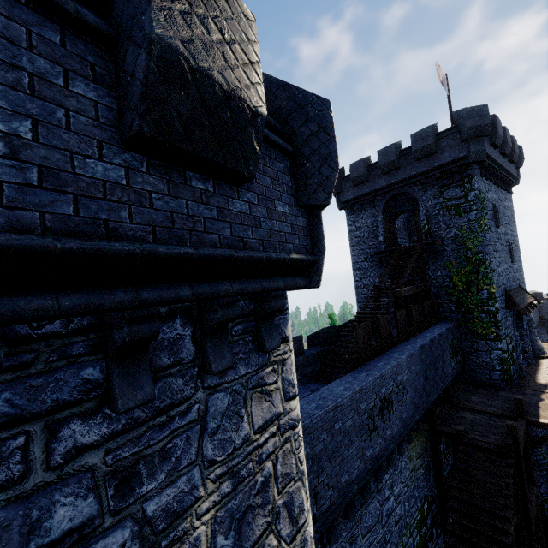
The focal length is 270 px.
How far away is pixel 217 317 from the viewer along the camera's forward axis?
2971 mm

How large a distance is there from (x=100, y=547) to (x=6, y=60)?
3508 millimetres

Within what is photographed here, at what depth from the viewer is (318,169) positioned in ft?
14.6

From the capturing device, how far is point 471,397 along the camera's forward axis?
15680mm

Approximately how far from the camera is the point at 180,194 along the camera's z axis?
2.58 meters

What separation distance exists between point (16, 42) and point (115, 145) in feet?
2.37

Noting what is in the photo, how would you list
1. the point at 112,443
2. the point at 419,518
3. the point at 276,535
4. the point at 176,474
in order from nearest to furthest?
the point at 112,443
the point at 176,474
the point at 276,535
the point at 419,518

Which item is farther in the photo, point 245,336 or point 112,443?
point 245,336

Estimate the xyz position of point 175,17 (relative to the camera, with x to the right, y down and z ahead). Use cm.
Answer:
(-75, -197, 211)

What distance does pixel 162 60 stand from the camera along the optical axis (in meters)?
2.02

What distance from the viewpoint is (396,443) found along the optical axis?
1045cm

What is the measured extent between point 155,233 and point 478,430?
54.1 ft

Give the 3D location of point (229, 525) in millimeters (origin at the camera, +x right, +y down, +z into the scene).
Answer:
(-515, 2934, 3199)

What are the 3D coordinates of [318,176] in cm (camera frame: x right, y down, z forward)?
(73, -158, 446)

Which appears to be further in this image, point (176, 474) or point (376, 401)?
point (376, 401)

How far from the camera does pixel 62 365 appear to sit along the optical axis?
2104 mm

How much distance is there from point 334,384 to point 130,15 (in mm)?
9771

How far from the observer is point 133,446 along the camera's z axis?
96.3 inches

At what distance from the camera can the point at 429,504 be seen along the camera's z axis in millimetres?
12922

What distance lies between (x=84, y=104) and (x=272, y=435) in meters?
4.33

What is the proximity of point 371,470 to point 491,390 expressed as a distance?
12.2 m

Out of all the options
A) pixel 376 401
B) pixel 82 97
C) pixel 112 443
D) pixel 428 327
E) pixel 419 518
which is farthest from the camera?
pixel 428 327

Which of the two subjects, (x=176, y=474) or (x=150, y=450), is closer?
(x=150, y=450)
